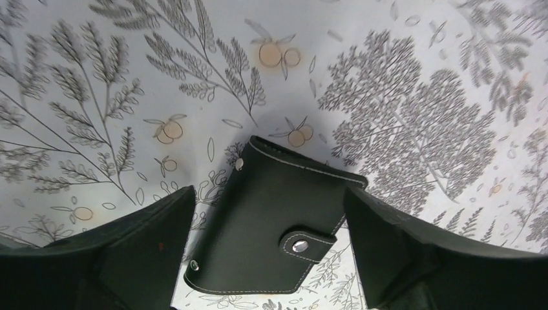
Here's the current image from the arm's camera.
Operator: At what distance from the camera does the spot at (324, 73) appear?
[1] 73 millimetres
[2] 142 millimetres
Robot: [2]
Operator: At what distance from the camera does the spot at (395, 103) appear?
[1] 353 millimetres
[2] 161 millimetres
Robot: [2]
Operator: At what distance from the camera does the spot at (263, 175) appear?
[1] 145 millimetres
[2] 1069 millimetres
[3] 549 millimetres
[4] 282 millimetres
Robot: [1]
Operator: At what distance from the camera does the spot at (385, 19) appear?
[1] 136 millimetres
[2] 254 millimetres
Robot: [1]
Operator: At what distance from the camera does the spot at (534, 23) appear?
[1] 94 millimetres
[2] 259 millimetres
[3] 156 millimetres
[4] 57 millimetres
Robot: [3]
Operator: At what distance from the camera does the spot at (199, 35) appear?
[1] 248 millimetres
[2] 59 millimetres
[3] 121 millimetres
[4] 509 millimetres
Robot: [3]
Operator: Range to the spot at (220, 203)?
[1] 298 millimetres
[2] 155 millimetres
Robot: [2]
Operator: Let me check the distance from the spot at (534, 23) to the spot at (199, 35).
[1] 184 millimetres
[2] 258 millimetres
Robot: [1]
